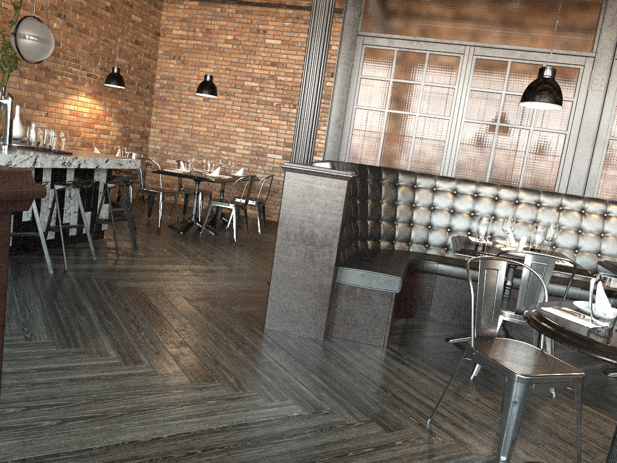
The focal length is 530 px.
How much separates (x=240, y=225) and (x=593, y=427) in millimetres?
6057

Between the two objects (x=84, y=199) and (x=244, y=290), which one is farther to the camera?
(x=84, y=199)

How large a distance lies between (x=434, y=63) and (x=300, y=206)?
101 inches

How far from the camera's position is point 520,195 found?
4.74m

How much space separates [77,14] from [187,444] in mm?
6971

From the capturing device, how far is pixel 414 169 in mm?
5376

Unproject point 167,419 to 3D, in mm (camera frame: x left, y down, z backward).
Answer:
(617, 825, -2342)

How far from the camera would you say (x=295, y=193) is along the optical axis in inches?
140

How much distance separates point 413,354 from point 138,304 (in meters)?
1.96

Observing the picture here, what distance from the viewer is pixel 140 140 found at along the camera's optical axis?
30.7 feet

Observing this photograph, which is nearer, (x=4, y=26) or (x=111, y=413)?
(x=111, y=413)

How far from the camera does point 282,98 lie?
9027 millimetres

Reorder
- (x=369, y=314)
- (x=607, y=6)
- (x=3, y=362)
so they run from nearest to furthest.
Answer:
(x=3, y=362) < (x=369, y=314) < (x=607, y=6)

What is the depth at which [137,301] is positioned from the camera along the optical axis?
3899mm

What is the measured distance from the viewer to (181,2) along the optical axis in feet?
30.3

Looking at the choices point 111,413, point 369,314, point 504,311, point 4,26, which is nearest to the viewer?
point 111,413

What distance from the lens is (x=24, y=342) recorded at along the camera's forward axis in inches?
115

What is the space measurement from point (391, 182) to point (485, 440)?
2.65 metres

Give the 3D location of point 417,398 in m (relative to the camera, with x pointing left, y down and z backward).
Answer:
(-0.60, 0.92, -2.93)

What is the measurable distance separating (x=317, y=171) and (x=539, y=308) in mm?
1740

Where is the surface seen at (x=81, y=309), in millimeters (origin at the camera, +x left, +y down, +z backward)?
(1510, 519, -3556)

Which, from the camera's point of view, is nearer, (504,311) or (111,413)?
(111,413)

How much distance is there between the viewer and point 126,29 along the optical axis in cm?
845
